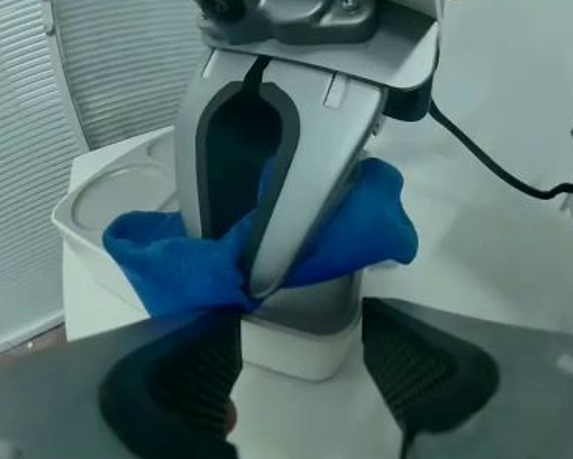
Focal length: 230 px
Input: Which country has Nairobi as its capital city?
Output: Kenya
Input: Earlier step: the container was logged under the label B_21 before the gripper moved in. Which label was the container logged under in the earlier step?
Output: B_21
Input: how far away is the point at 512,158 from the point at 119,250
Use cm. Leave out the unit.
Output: 74.7
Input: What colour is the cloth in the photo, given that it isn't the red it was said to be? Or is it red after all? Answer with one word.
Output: Blue
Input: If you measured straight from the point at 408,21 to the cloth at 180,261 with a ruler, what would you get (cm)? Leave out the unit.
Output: 14.3
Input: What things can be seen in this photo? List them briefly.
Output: Gripper jaws, fabric, white container, robotic device, black cable
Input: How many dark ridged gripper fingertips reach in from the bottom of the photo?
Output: There are two dark ridged fingertips.
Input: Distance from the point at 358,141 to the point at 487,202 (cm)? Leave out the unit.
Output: 39.7
